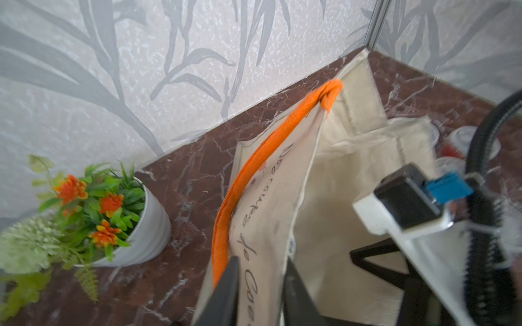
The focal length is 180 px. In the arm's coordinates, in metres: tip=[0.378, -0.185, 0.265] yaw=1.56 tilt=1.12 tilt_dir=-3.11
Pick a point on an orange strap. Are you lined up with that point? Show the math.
Orange strap: pixel (325, 94)
Where the gripper would land if lowered straight down: (260, 265)
Gap right in the image ≈ 0.052 m
Gap up in the image ≈ 0.106 m
Image right, in the arm's axes = (cos(yaw), sin(yaw)) = (cos(1.56), sin(1.56)) = (0.011, 1.000)
Image up, in the arm's axes = (-sin(yaw), cos(yaw)) = (-1.000, 0.011)
Move = gap right × image right + gap up × image up = 0.052 × (0.011, 1.000) + 0.106 × (-1.000, 0.011) = (-0.105, 0.053) m
New position = tip + move = (0.378, -0.185) + (-0.105, 0.053) = (0.273, -0.132) m
Length of the move = √((-0.105)² + 0.053²) = 0.118 m
Lined up (within 0.02 m)? 0.118 ≥ 0.02, so no
